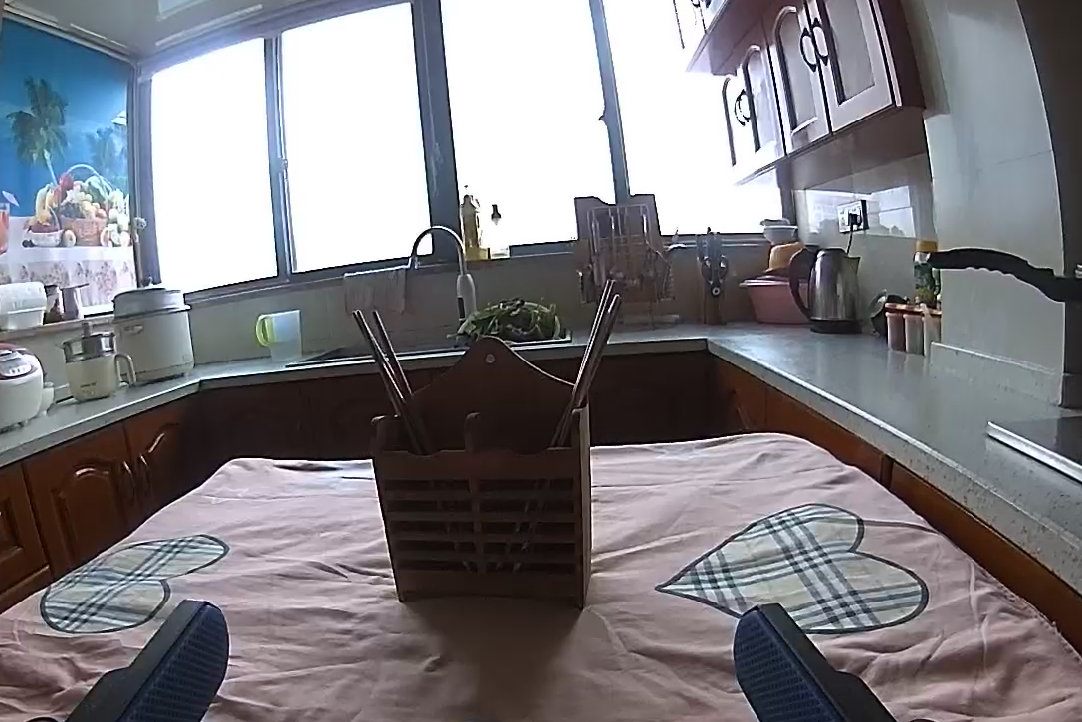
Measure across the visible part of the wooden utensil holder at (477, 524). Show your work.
Actual size ≈ 14.7 cm
Edges: (383, 514), (591, 509)
Size in pixels = sqrt((591 - 383)^2 + (514 - 509)^2) = 208 px
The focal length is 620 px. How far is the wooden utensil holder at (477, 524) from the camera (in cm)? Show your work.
Distance = focal length * actual size / size in pixels = 620 * 14.7 / 208 = 43.8 cm
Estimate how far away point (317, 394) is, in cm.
163.4
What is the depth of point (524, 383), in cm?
45.2
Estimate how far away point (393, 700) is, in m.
0.326
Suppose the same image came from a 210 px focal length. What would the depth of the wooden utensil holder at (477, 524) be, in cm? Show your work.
Distance = focal length * actual size / size in pixels = 210 * 14.7 / 208 = 14.8 cm
